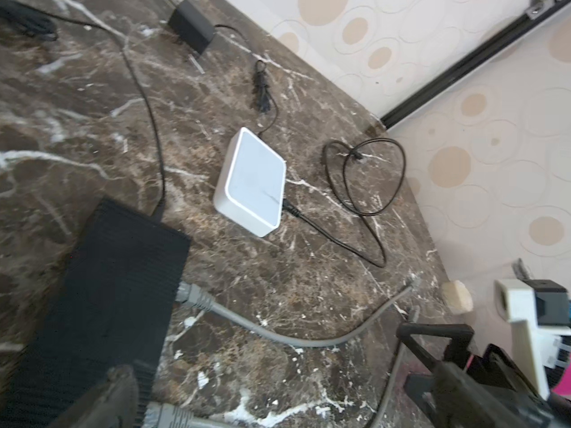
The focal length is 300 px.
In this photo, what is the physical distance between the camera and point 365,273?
1.467ft

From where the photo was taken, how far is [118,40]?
0.293m

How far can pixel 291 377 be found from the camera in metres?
0.275

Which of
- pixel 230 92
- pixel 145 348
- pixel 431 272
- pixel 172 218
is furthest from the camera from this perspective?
pixel 431 272

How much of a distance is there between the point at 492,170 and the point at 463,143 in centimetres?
9.8

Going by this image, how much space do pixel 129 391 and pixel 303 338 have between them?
23.4 centimetres

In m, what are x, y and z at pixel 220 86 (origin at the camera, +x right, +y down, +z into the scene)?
(-0.084, -0.153, 0.382)

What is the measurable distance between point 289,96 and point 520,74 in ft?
2.015

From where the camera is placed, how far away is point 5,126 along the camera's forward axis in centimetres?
19.4

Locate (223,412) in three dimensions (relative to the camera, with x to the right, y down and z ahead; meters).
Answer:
(-0.045, 0.135, 0.220)

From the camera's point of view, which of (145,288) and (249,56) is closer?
(145,288)

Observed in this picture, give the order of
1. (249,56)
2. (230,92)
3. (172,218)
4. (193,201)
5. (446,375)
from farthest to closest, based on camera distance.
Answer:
(249,56) → (230,92) → (193,201) → (172,218) → (446,375)

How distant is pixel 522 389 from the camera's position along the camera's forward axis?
0.808 feet

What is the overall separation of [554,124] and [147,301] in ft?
2.858

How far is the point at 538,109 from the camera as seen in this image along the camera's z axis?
0.695 metres

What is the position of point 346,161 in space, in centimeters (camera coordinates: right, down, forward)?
(11.1, -9.0, 55.5)

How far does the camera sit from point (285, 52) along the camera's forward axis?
57.8 cm

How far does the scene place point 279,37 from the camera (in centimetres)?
62.4

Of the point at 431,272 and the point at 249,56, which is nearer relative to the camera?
the point at 249,56

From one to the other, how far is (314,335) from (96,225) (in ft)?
0.749

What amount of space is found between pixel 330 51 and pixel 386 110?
1.012ft

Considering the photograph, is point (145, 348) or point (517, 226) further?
point (517, 226)

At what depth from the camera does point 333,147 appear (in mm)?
552
